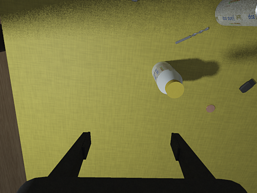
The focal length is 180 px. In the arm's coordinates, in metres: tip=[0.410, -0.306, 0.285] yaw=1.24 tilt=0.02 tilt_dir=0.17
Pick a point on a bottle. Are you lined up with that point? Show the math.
Bottle: pixel (168, 79)
Spot straight below the gripper: (129, 67)
Error right in the image ≈ 0.068 m
Error up in the image ≈ 0.004 m
Image right, in the arm's axes = (cos(yaw), sin(yaw)) = (cos(1.24), sin(1.24)) = (0.325, 0.946)
Image up, in the arm's axes = (-sin(yaw), cos(yaw)) = (-0.946, 0.325)
Move = error right * image right + error up * image up = 0.068 * (0.325, 0.946) + 0.004 * (-0.946, 0.325) = (0.018, 0.066) m
Goal = tip + move = (0.410, -0.306) + (0.018, 0.066) = (0.428, -0.240) m
Length of the move = sqrt(0.018^2 + 0.066^2) = 0.068 m
Lined up (within 0.02 m)? 0.068 >= 0.02, so no
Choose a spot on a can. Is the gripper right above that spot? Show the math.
Can: pixel (237, 13)
Spot straight below the gripper: (129, 67)
Error right in the image ≈ 0.178 m
Error up in the image ≈ 0.113 m
Image right, in the arm's axes = (cos(yaw), sin(yaw)) = (cos(1.24), sin(1.24)) = (0.325, 0.946)
Image up, in the arm's axes = (-sin(yaw), cos(yaw)) = (-0.946, 0.325)
Move = error right * image right + error up * image up = 0.178 * (0.325, 0.946) + 0.113 * (-0.946, 0.325) = (-0.049, 0.205) m
Goal = tip + move = (0.410, -0.306) + (-0.049, 0.205) = (0.361, -0.101) m
Length of the move = sqrt((-0.049)^2 + 0.205^2) = 0.211 m
Lined up (within 0.02 m)? 0.211 >= 0.02, so no
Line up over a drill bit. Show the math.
Drill bit: pixel (191, 35)
Spot straight below the gripper: (129, 67)
Error right in the image ≈ 0.136 m
Error up in the image ≈ 0.073 m
Image right, in the arm's axes = (cos(yaw), sin(yaw)) = (cos(1.24), sin(1.24)) = (0.325, 0.946)
Image up, in the arm's axes = (-sin(yaw), cos(yaw)) = (-0.946, 0.325)
Move = error right * image right + error up * image up = 0.136 * (0.325, 0.946) + 0.073 * (-0.946, 0.325) = (-0.025, 0.152) m
Goal = tip + move = (0.410, -0.306) + (-0.025, 0.152) = (0.385, -0.154) m
Length of the move = sqrt((-0.025)^2 + 0.152^2) = 0.154 m
Already lined up (within 0.02 m)? 0.154 >= 0.02, so no
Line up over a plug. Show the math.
Plug: pixel (247, 86)
Spot straight below the gripper: (129, 67)
Error right in the image ≈ 0.284 m
Error up in the image ≈ -0.041 m
Image right, in the arm's axes = (cos(yaw), sin(yaw)) = (cos(1.24), sin(1.24)) = (0.325, 0.946)
Image up, in the arm's axes = (-sin(yaw), cos(yaw)) = (-0.946, 0.325)
Move = error right * image right + error up * image up = 0.284 * (0.325, 0.946) + (-0.041) * (-0.946, 0.325) = (0.131, 0.255) m
Goal = tip + move = (0.410, -0.306) + (0.131, 0.255) = (0.541, -0.051) m
Length of the move = sqrt(0.131^2 + 0.255^2) = 0.287 m
Already lined up (within 0.02 m)? 0.287 >= 0.02, so no
